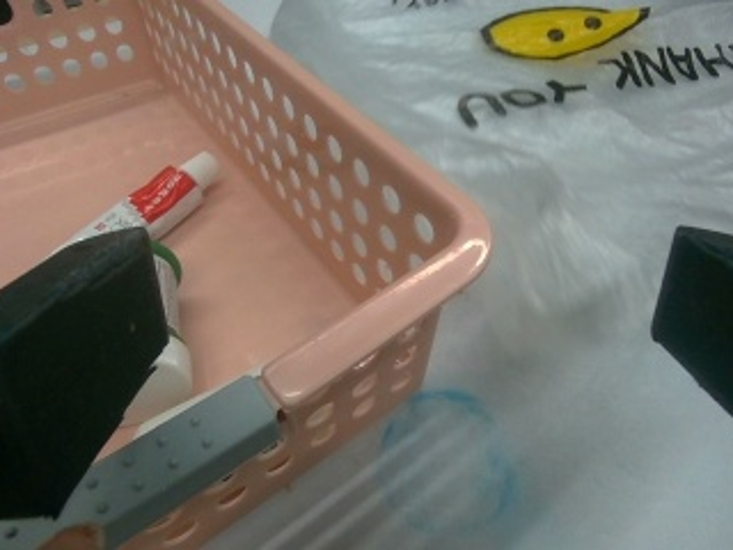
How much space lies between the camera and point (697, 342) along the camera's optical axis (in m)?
0.075

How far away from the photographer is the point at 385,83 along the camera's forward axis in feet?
1.020

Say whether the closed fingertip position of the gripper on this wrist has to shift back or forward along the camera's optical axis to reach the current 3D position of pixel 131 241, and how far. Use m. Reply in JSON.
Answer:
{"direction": "back", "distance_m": 0.029}

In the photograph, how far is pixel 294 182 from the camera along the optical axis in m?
0.203

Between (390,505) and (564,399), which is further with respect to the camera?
(564,399)

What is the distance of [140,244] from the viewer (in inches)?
3.16

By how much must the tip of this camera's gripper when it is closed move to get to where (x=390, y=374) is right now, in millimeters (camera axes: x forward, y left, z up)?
(42, 2, -34)

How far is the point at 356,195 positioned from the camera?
163 mm

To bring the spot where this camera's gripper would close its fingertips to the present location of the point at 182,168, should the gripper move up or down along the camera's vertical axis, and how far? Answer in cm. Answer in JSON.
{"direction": "up", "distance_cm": 4.5}

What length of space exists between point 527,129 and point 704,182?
0.314ft

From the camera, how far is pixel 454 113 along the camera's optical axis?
29.1cm

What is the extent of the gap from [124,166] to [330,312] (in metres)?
0.147

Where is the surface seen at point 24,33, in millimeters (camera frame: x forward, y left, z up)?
(266, 179, 127)

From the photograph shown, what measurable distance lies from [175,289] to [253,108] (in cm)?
8.0

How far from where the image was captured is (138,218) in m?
0.216

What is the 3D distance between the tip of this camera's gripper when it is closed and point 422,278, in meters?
0.007

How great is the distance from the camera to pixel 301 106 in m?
0.169

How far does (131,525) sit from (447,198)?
9.6 cm

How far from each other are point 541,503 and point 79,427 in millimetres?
141

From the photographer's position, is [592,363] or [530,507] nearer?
[530,507]

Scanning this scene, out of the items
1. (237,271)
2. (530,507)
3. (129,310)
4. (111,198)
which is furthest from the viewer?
(111,198)

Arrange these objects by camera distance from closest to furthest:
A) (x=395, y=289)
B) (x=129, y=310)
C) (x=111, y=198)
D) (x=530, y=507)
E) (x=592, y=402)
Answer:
(x=129, y=310) → (x=395, y=289) → (x=530, y=507) → (x=592, y=402) → (x=111, y=198)

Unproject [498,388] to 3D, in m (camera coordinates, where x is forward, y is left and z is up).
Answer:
(0.182, -0.049, -0.042)

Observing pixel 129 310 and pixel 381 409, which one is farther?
pixel 381 409

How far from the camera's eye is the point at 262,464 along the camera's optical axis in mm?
136

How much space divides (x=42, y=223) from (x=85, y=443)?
0.212 m

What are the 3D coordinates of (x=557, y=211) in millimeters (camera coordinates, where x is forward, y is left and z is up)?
(239, -94, 31)
